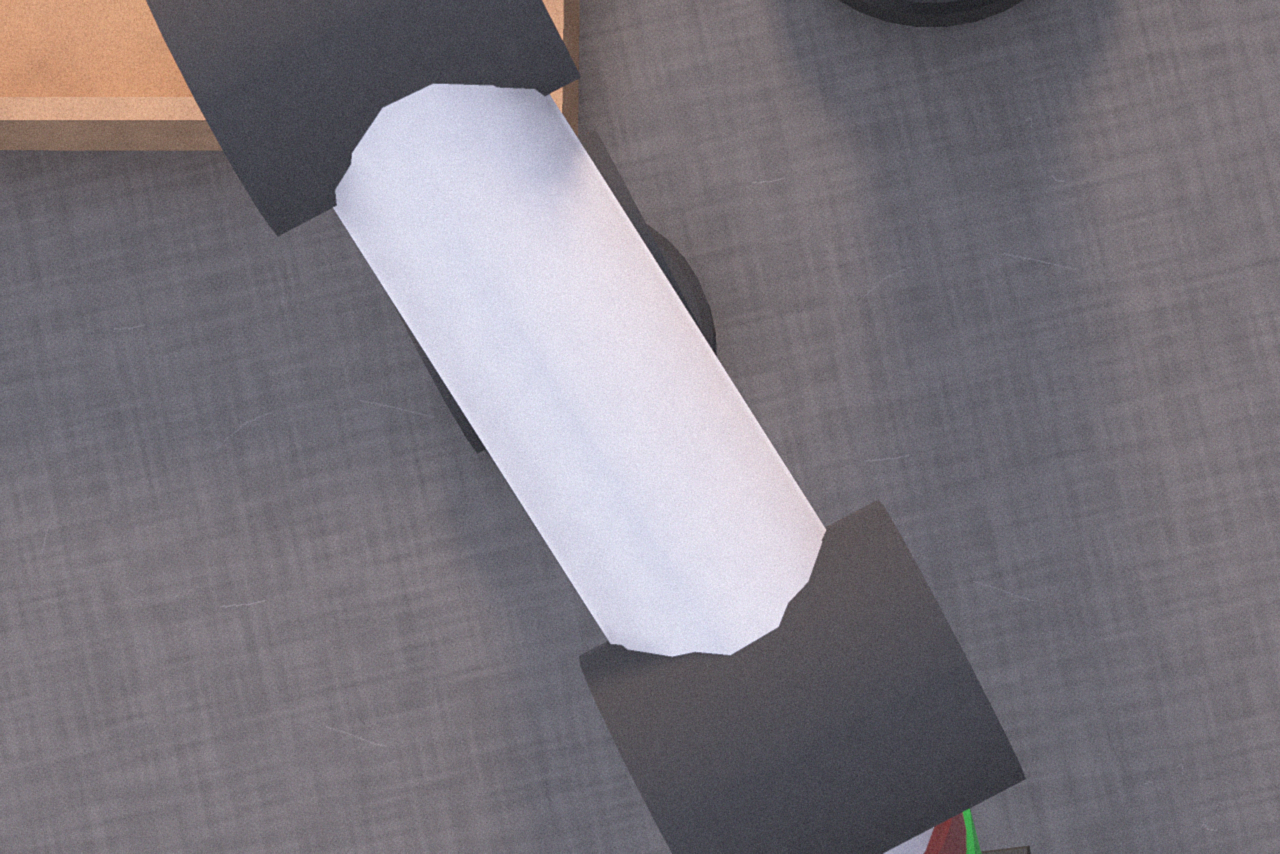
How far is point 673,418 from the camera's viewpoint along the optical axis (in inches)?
44.54

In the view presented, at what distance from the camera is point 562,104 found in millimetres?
1679

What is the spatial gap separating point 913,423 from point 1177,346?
11.0 centimetres

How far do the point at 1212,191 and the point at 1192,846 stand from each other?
10.34 inches

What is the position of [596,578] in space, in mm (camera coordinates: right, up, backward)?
(-12, -40, -1142)

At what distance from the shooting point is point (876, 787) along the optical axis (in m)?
1.126

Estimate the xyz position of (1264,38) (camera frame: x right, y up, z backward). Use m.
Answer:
(0.252, 0.157, -1.737)

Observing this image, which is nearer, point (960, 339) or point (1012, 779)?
point (1012, 779)

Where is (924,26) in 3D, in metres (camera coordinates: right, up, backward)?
(0.115, 0.162, -1.742)

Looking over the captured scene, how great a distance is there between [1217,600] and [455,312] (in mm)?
655

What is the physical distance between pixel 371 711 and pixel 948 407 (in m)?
0.263

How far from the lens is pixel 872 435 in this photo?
68.21 inches

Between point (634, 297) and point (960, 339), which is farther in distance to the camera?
point (960, 339)

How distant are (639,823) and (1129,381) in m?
0.264

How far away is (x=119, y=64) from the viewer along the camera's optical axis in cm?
176.5

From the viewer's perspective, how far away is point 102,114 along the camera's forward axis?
66.53 inches

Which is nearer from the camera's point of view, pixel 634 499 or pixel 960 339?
pixel 634 499

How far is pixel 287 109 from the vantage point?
1119 millimetres

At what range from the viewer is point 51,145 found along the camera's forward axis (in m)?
1.754

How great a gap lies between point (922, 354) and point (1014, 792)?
17.9 cm

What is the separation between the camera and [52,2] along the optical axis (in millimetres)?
1769
